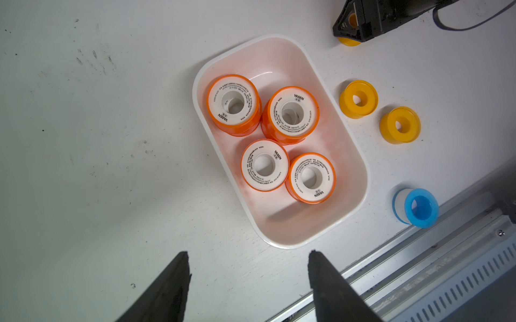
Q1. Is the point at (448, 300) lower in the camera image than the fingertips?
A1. Yes

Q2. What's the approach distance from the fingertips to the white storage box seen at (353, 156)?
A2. 15.4cm

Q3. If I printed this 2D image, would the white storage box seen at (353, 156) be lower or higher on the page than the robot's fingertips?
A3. Higher

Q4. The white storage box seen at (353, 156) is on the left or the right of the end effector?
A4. Right

